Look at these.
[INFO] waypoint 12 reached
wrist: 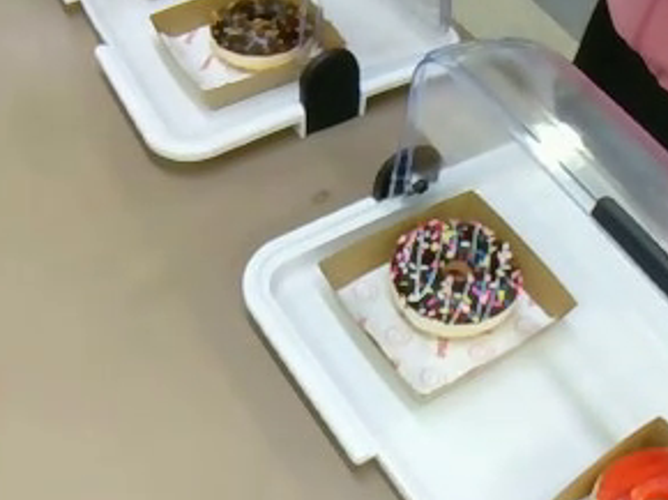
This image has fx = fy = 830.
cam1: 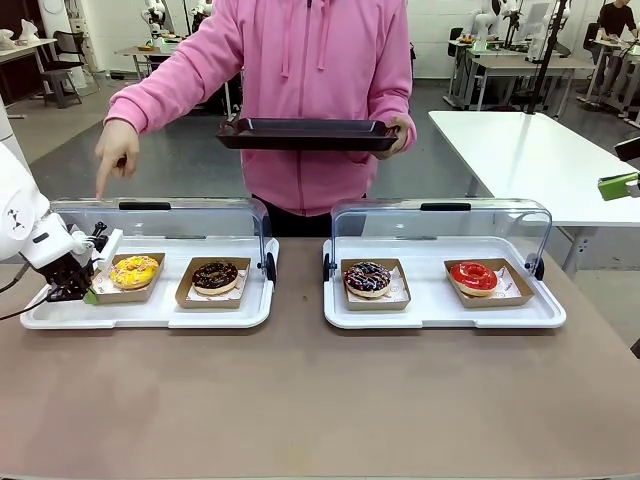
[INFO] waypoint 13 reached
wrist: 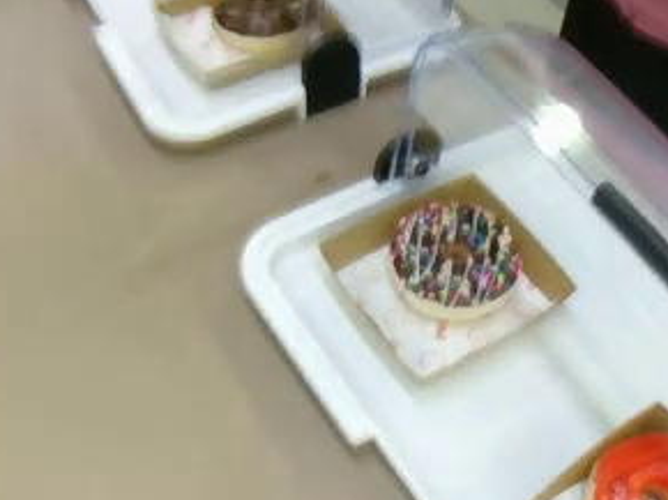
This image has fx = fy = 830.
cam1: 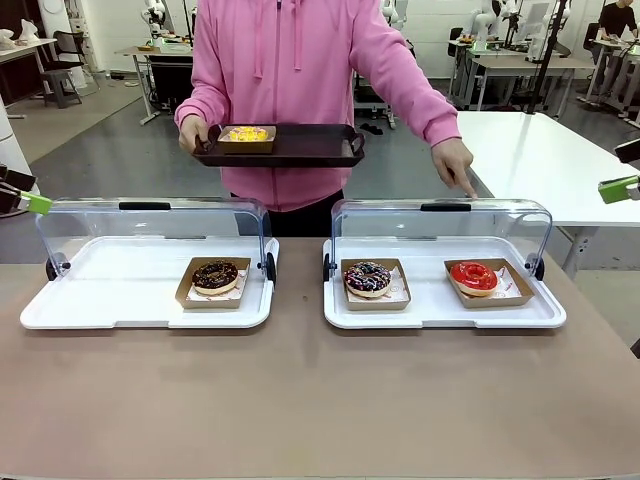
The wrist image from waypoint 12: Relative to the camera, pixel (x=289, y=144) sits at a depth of seven hundred thirteen millimetres.
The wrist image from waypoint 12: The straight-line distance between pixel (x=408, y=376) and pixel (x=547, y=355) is one hundred eight millimetres.
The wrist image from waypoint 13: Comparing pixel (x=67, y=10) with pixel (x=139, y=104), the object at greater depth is pixel (x=67, y=10).
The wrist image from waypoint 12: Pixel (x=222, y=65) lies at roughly seven hundred sixty millimetres from the camera.
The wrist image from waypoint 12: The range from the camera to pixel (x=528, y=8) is two thousand four hundred millimetres.
